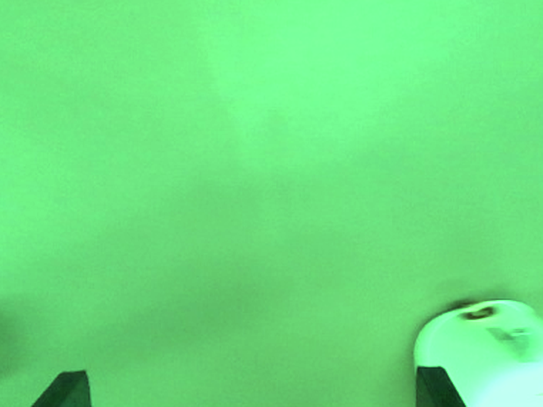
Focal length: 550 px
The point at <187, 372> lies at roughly 62.8 centimeters from the camera.
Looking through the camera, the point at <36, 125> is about 58.1 centimeters away.
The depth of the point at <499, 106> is 57.8 centimeters.
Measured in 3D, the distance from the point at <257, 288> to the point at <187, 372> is 12.4 centimeters.
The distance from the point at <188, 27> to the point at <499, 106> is 33.9 centimeters.
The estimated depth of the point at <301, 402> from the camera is 63.4 centimeters.
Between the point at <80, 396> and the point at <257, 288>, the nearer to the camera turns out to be the point at <80, 396>.
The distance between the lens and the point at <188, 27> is 56.4 centimeters.
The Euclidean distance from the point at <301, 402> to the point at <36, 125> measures 41.9 centimeters.
